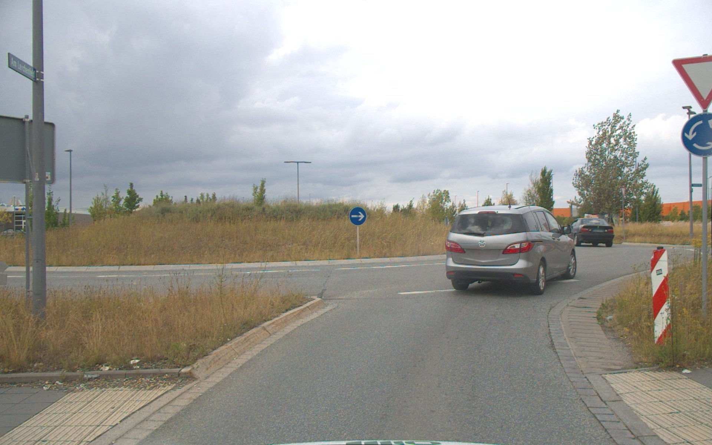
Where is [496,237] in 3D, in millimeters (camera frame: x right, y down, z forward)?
(2368, 305, 10548)

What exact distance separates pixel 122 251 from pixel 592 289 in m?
15.4

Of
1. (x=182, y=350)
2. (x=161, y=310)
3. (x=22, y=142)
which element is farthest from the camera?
(x=22, y=142)

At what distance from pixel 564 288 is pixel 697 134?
4.22 meters

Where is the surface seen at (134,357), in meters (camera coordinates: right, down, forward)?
(-2.29, 1.33, 6.02)

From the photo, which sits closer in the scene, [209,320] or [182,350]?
[182,350]

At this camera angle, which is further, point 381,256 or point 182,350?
point 381,256

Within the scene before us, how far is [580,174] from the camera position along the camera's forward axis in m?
54.9

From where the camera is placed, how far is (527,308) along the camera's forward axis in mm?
9720

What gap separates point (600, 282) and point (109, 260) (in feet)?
45.2

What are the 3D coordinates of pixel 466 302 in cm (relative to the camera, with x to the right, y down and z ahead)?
(176, 135, 1010)

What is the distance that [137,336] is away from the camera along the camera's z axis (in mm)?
6424

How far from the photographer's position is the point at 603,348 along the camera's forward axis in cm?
698

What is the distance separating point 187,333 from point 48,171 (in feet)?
12.4

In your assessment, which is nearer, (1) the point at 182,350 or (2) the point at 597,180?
(1) the point at 182,350

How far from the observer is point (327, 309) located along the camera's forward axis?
9574mm

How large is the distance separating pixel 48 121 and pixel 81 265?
10.0 meters

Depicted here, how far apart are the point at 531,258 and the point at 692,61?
385cm

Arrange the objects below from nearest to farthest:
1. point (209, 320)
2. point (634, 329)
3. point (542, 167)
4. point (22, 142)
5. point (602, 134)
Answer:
point (634, 329), point (209, 320), point (22, 142), point (602, 134), point (542, 167)

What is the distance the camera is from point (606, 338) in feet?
24.7

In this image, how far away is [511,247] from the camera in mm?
10473

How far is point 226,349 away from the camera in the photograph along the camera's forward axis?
6.57 meters

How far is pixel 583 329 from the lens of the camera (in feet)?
26.2
